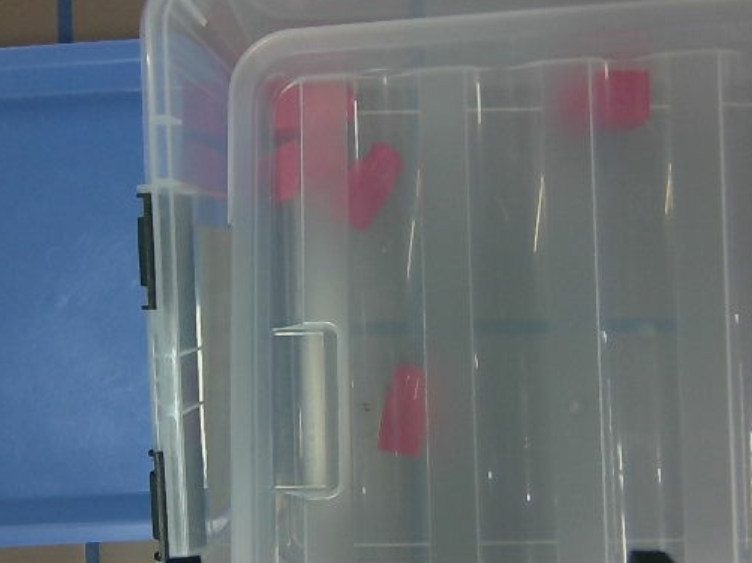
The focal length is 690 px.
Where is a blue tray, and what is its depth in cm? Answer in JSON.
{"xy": [9, 286], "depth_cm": 48.4}
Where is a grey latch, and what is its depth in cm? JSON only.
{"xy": [146, 258], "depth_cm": 31.7}
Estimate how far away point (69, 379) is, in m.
0.49
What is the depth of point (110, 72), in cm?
45.5
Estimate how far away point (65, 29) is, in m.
0.47
